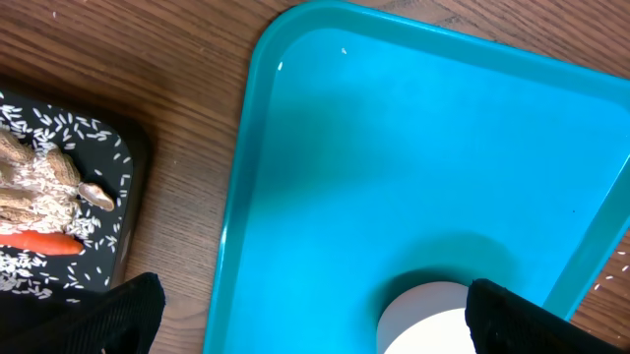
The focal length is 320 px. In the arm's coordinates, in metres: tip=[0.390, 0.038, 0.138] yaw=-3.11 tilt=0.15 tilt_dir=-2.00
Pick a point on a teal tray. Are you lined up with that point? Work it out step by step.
Teal tray: at (429, 170)
Spot straight below the gripper: (302, 162)
Error right in the picture ≈ 0.095 m
Error up in the picture ≈ -0.007 m
Picture right, in the arm's axes = (cos(yaw), sin(yaw)) = (cos(-3.11), sin(-3.11)) = (-1.000, -0.032)
Picture up, in the arm's axes = (-sin(yaw), cos(yaw)) = (0.032, -1.000)
Move = error right × picture right + error up × picture up = 0.095 × (-1.000, -0.032) + (-0.007) × (0.032, -1.000) = (-0.095, 0.004) m
New position = tip + move = (0.390, 0.038) + (-0.095, 0.004) = (0.295, 0.042) m
Distance to move = √((-0.095)² + 0.004²) = 0.095 m
Lined up (within 0.02 m)? 0.095 ≥ 0.02, so no
